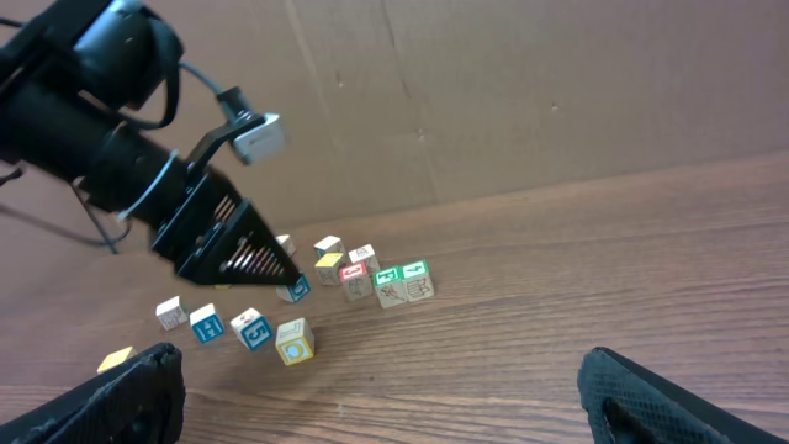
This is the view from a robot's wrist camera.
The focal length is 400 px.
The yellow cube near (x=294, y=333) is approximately 39 millimeters in width.
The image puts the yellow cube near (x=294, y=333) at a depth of 397 millimeters.
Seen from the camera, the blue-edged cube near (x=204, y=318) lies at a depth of 479 millimeters.
